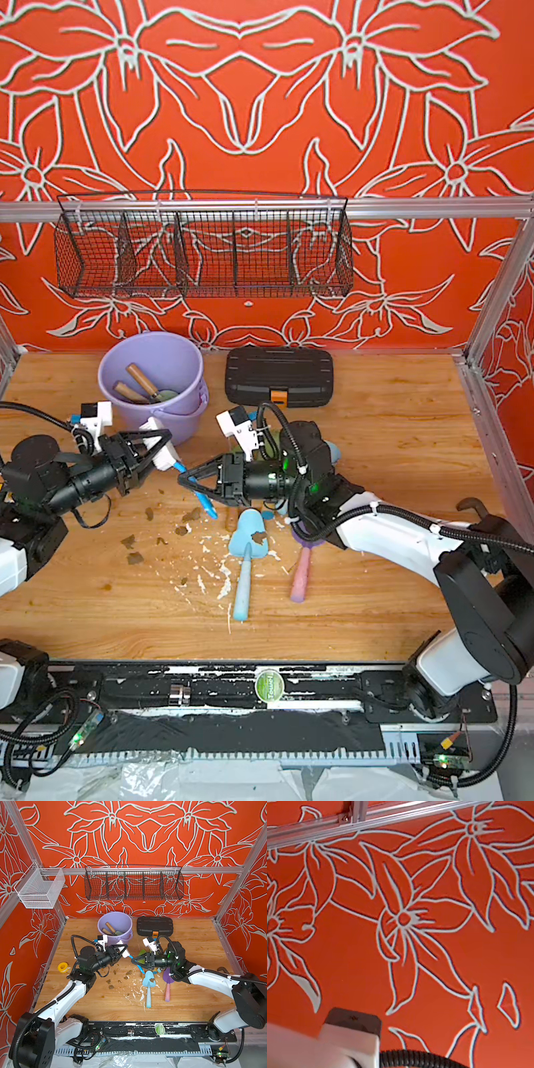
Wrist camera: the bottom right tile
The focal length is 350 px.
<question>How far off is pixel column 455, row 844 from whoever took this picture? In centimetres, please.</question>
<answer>88.5 centimetres</answer>
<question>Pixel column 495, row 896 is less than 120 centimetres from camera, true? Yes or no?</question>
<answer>yes</answer>
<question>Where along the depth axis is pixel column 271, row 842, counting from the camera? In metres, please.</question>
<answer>0.827 metres</answer>
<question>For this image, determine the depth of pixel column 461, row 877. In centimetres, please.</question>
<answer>87.0 centimetres</answer>
